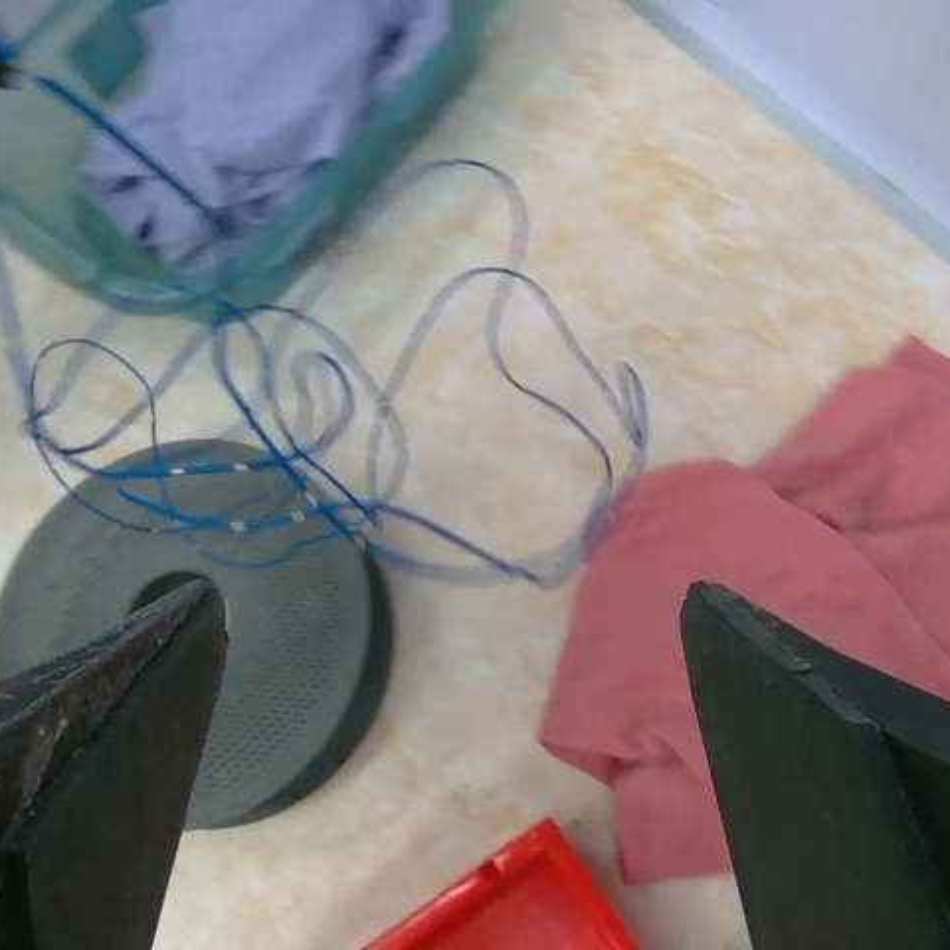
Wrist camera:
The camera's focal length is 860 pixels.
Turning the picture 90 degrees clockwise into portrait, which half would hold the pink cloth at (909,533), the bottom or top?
bottom
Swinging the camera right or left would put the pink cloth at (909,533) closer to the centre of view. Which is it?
right
